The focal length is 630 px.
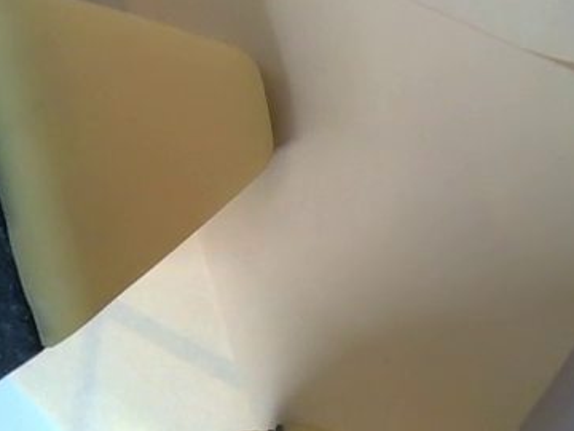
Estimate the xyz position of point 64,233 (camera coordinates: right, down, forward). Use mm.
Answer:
(-21, 2, 59)

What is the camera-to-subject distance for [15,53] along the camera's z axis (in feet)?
0.18

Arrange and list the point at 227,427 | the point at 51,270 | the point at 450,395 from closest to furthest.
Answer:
the point at 51,270 → the point at 450,395 → the point at 227,427

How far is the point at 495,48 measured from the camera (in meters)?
0.07

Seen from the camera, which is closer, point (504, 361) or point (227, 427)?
point (504, 361)

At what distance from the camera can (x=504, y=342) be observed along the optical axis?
0.07m

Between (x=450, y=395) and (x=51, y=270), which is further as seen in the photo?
(x=450, y=395)

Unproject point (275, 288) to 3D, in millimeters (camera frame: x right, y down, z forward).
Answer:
(-2, 11, 91)

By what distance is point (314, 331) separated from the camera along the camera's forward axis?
0.09 metres

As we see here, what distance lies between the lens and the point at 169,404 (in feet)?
0.35

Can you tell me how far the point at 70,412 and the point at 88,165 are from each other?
0.259ft

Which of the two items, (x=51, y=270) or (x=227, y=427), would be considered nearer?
(x=51, y=270)

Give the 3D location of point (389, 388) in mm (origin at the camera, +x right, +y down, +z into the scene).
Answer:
(14, 23, 83)

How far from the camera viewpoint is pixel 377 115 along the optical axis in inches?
3.12

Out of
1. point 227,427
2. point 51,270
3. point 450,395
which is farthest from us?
point 227,427

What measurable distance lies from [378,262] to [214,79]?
3.1cm

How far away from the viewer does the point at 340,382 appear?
0.09 m

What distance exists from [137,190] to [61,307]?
0.01 m

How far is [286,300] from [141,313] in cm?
3.0

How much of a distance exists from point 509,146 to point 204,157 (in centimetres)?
3.4

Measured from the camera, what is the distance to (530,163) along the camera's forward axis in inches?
2.77

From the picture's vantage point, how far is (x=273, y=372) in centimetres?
9.3
